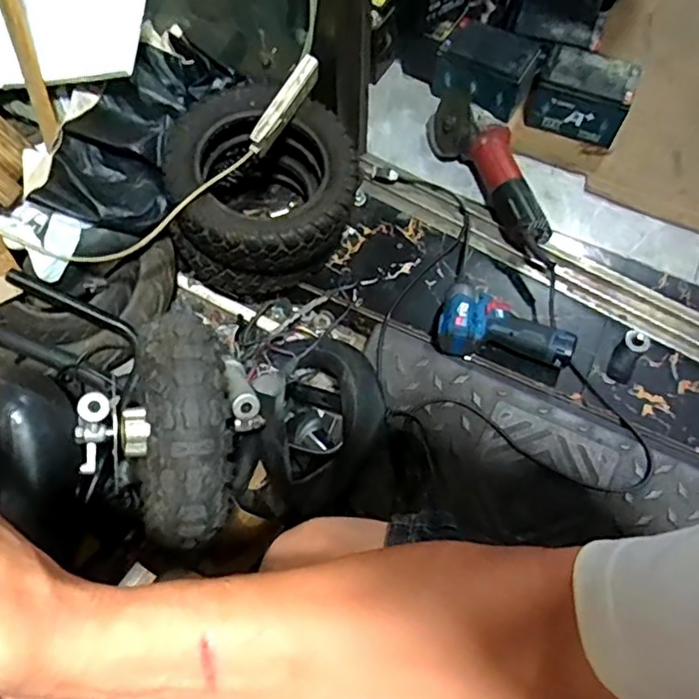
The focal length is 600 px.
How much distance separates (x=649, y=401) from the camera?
84.6cm

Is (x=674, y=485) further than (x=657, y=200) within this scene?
No

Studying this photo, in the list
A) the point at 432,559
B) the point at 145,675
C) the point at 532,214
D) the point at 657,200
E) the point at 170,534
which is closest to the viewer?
the point at 145,675

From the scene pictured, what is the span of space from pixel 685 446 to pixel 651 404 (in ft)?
0.227

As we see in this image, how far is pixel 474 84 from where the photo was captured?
1041 mm

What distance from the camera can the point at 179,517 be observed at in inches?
23.82

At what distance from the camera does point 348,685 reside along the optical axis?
0.291 m

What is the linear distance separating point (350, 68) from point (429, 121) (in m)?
0.247

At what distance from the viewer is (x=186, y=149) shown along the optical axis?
0.796 metres

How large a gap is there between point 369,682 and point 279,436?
1.794 feet

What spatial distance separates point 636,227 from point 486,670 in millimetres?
860

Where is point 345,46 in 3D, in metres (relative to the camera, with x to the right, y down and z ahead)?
(-0.006, -0.416, 0.828)

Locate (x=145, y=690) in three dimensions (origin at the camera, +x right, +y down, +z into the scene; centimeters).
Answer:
(-9.0, 15.1, 26.7)

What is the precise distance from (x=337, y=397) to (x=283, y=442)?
0.323ft

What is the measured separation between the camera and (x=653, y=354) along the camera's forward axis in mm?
876

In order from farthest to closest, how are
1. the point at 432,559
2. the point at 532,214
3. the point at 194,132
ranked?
the point at 532,214 → the point at 194,132 → the point at 432,559

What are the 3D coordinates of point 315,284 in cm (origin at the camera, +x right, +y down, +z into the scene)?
(-5.3, -10.0, 92.6)

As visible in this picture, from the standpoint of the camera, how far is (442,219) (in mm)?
980

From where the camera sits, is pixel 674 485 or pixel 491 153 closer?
pixel 674 485

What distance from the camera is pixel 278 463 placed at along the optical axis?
0.806 meters

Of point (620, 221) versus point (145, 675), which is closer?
point (145, 675)

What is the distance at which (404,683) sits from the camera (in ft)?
0.971

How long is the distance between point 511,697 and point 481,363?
602 millimetres
